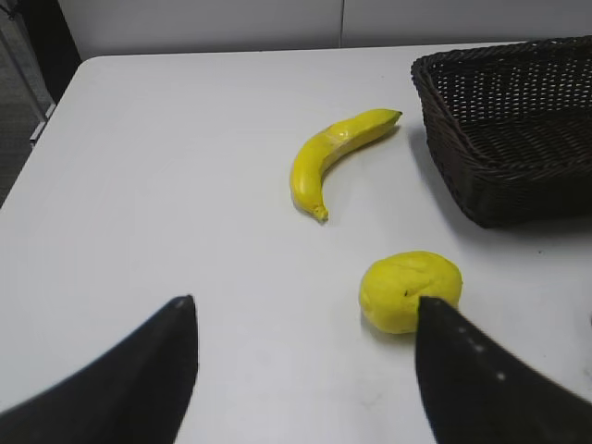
distance from camera to the spot at <558, 215>: 43.7 cm.
banana (x, y): <335, 155>
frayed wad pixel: Not in frame.
distance camera to the spot at <43, 376>: 36.5 cm.
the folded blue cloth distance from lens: No folded blue cloth visible.
